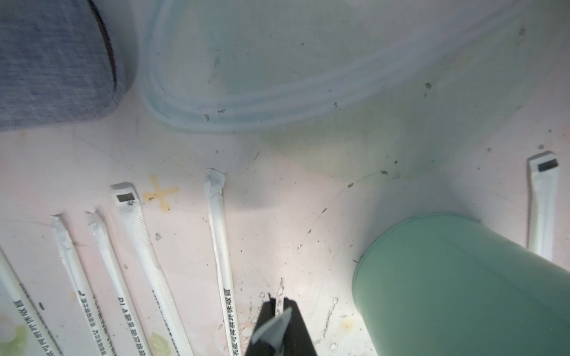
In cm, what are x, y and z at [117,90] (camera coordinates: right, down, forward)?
(-7.3, -4.3, 9.1)

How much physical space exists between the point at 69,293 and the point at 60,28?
0.170 metres

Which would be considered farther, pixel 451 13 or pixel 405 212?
pixel 405 212

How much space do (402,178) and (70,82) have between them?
0.170 m

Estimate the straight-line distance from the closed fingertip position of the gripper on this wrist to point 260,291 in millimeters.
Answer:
61

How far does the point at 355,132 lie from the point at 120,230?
0.162 m

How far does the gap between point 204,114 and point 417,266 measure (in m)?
0.143

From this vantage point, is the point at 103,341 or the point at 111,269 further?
the point at 103,341

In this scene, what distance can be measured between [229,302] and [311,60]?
0.163m

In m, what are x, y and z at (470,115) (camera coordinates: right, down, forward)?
(0.108, -0.040, 0.112)

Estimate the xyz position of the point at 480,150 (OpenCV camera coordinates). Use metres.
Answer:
(0.121, -0.023, 0.119)

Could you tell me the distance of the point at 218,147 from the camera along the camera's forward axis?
0.384 ft

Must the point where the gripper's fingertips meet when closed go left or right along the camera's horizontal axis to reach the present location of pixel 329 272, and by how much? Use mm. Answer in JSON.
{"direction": "right", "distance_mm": 37}

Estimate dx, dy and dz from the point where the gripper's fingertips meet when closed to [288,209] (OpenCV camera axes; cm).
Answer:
(0.6, -3.9, 3.5)

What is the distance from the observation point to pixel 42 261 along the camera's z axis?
14.1 centimetres

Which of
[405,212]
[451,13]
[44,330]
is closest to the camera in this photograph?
[451,13]

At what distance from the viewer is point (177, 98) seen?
108 mm

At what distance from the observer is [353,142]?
0.117 metres

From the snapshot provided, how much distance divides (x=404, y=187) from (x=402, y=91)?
53mm

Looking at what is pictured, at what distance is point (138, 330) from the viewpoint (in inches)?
6.44

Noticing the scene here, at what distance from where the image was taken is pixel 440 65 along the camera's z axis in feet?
0.343

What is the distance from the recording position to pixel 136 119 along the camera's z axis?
0.111m

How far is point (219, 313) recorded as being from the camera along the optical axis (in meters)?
0.158

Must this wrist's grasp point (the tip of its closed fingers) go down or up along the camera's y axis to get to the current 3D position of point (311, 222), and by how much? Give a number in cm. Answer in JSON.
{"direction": "up", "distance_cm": 3.0}

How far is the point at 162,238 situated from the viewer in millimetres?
136

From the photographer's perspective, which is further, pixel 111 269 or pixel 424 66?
pixel 111 269

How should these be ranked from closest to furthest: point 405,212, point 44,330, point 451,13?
point 451,13 < point 405,212 < point 44,330
